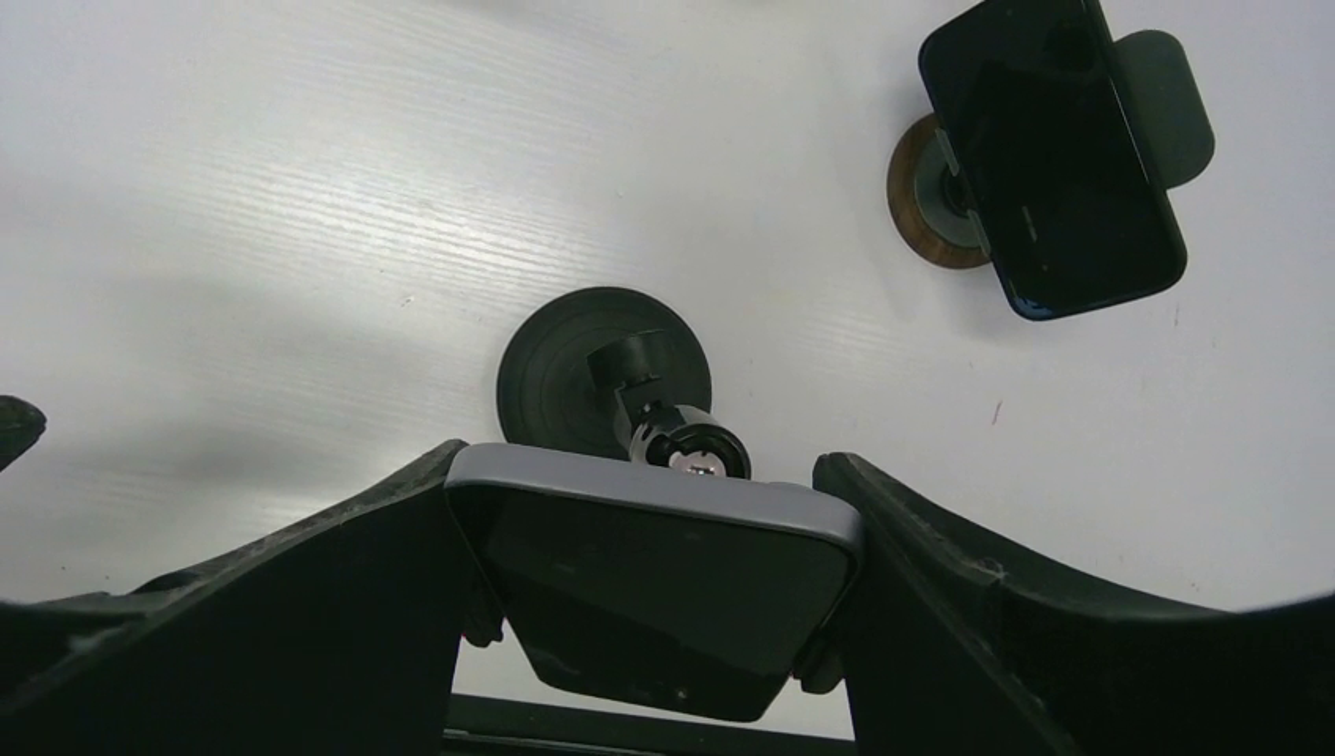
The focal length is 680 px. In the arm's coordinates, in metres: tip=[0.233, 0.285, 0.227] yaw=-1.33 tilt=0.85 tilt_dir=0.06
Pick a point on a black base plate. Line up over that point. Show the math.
Black base plate: at (553, 418)
Spot straight below the gripper: (651, 458)
Offset right in the image: about -0.012 m
Offset up in the image: about -0.012 m (measured in the arm's xy plane; from this camera angle, the point appears above the landing spot)
Image right, in the arm's axes = (cos(yaw), sin(yaw)) = (cos(-1.33), sin(-1.33)) = (0.238, -0.971)
Image up, in the arm's axes = (-sin(yaw), cos(yaw)) = (0.971, 0.238)
Move = offset right * image right + offset up * image up = -0.012 * (0.238, -0.971) + (-0.012) * (0.971, 0.238) = (-0.015, 0.009) m
New position = tip + move = (0.233, 0.285) + (-0.015, 0.009) = (0.218, 0.294) m
Length of the move = sqrt((-0.015)^2 + 0.009^2) = 0.017 m
Already lined up (within 0.02 m)? 0.017 < 0.02, so yes
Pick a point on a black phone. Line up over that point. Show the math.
Black phone: at (1017, 63)
Spot straight below the gripper: (651, 458)
Offset right in the image: about 0.190 m
Offset up in the image: about 0.152 m
Image right, in the arm's axes = (cos(yaw), sin(yaw)) = (cos(-1.33), sin(-1.33)) = (0.238, -0.971)
Image up, in the arm's axes = (-sin(yaw), cos(yaw)) = (0.971, 0.238)
Move = offset right * image right + offset up * image up = 0.190 * (0.238, -0.971) + 0.152 * (0.971, 0.238) = (0.193, -0.148) m
New position = tip + move = (0.233, 0.285) + (0.193, -0.148) = (0.426, 0.137) m
Length of the move = sqrt(0.193^2 + (-0.148)^2) = 0.243 m
Already lined up (within 0.02 m)? 0.243 >= 0.02, so no
